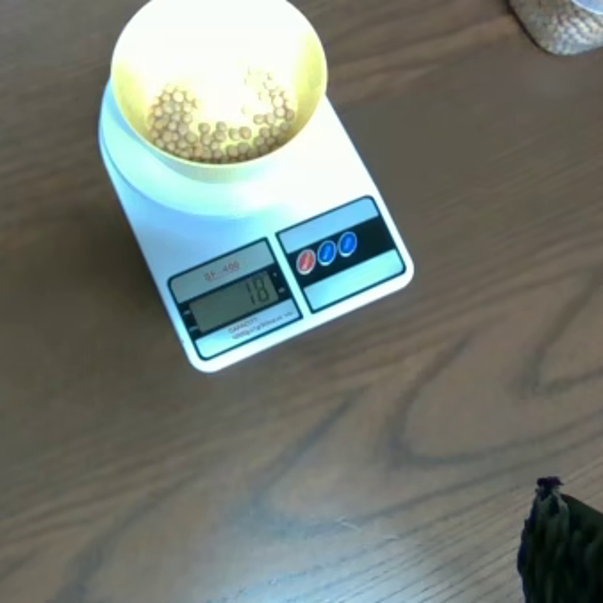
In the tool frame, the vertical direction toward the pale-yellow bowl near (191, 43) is up.
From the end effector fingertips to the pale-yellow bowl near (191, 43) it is 33 centimeters.
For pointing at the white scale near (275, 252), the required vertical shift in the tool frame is down.
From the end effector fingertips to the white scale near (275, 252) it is 27 centimeters.
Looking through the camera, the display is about 35 centimeters away.
